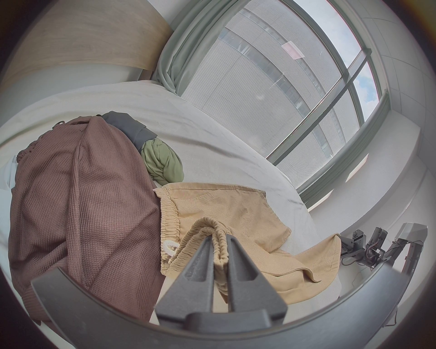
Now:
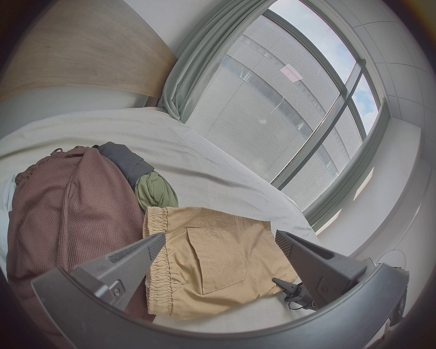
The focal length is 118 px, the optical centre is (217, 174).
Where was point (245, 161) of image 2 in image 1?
[241, 136]
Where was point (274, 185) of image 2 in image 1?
[270, 160]
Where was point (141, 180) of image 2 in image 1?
[146, 145]
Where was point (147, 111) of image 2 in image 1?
[143, 84]
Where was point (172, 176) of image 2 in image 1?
[173, 144]
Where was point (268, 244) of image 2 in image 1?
[263, 210]
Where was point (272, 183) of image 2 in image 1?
[267, 159]
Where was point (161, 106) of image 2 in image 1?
[155, 79]
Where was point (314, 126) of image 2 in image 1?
[312, 106]
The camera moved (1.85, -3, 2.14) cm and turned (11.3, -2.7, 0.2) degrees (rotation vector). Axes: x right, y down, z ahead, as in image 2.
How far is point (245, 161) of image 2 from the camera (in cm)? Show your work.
Match in image 1: (241, 136)
Lens distortion: small
Without the rotation = (241, 136) rotated by (-11.3, 2.7, -0.2) degrees = (246, 160)
Shift in x = 246 - 245 = 1 px, too small to triangulate
Estimated depth ≈ 132.7 cm
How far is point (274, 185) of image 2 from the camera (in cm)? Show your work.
Match in image 1: (270, 160)
Lens distortion: small
Without the rotation = (270, 160) rotated by (-11.3, 2.7, -0.2) degrees = (277, 183)
Shift in x = 277 - 274 = 3 px, too small to triangulate
Estimated depth ≈ 140.4 cm
